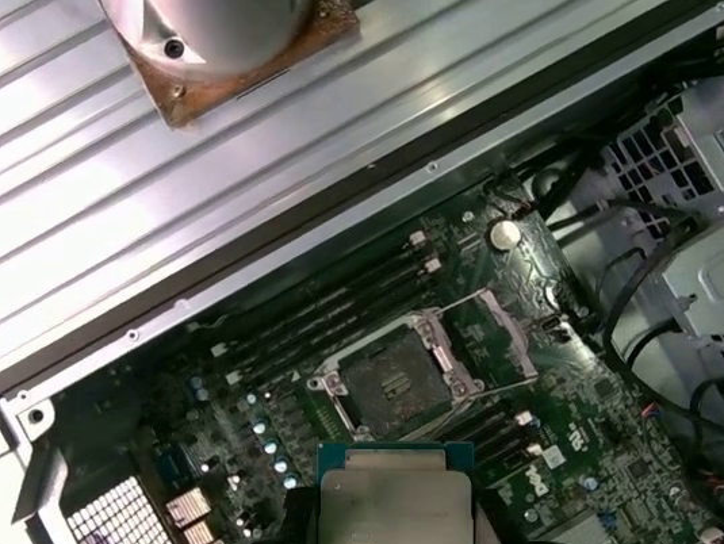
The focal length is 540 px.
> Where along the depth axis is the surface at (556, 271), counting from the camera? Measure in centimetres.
~36.5 cm
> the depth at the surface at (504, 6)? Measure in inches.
~16.0 in
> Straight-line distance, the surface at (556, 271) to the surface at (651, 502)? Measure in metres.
~0.168 m
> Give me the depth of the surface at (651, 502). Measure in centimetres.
~35.0 cm
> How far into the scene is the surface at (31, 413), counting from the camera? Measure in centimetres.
~21.2 cm
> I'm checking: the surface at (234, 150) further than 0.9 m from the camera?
No
